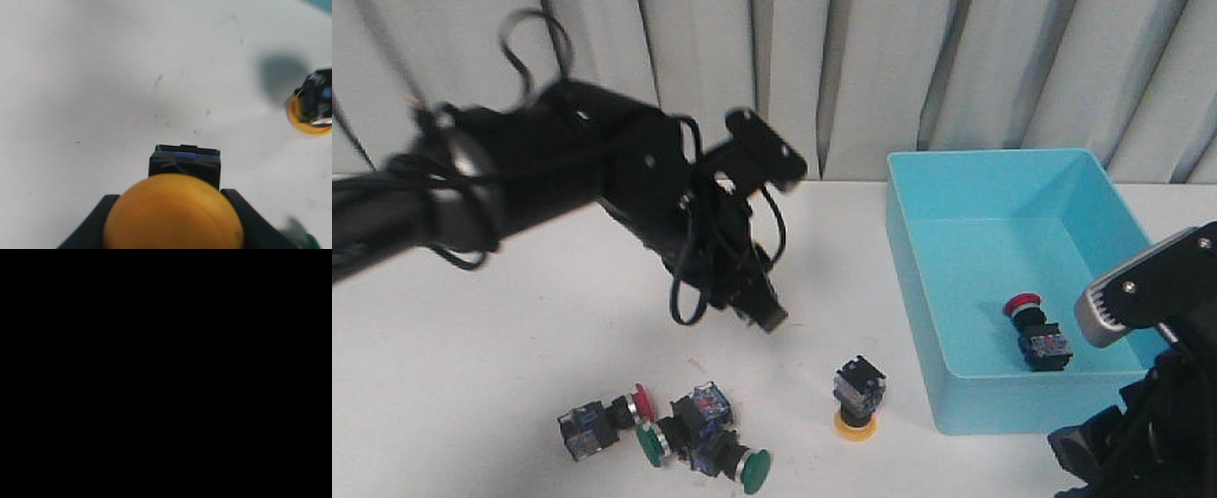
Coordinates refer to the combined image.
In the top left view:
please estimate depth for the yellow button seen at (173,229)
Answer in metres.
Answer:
0.085 m
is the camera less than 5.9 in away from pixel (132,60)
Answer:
nope
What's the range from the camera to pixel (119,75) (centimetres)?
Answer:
30.8 cm
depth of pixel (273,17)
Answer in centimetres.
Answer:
29.1 cm
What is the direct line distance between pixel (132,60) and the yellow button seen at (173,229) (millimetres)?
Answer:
243 mm
